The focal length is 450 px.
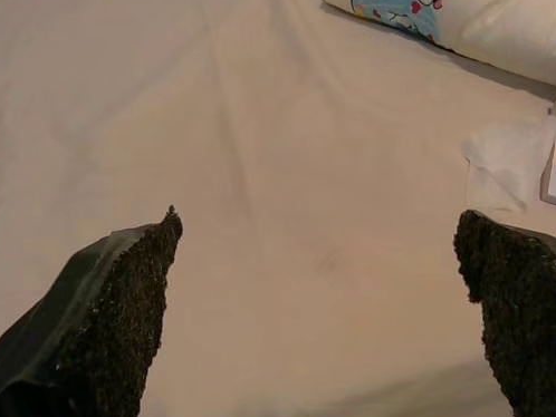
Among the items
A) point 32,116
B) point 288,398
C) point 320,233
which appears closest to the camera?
point 288,398

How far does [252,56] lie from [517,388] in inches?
22.77

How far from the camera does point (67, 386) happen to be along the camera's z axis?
0.06 m

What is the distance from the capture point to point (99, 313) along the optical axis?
6.7 cm

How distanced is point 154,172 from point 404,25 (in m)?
0.38

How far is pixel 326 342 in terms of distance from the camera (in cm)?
38.3

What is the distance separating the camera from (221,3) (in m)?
0.68

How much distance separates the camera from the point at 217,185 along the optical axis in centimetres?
47.9

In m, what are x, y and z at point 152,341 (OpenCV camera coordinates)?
(-0.026, 0.027, 0.093)

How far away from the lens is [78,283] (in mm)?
71

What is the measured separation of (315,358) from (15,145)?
1.349 feet

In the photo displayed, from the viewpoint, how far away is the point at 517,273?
0.08 metres

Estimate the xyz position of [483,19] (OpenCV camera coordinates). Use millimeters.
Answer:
(238, -219, 521)

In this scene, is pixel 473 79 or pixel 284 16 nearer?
pixel 473 79

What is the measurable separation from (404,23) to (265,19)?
0.20 m

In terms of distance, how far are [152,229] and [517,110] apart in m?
0.53

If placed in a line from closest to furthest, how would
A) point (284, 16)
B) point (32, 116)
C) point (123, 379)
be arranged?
point (123, 379), point (32, 116), point (284, 16)

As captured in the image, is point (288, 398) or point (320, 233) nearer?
point (288, 398)

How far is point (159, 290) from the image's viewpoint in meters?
0.10

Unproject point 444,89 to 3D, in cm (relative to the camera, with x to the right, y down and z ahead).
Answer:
(20.0, -14.3, 54.4)

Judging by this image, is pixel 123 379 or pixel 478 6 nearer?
pixel 123 379

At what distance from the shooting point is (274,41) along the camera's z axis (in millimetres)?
620

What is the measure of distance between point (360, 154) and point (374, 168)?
0.03 metres
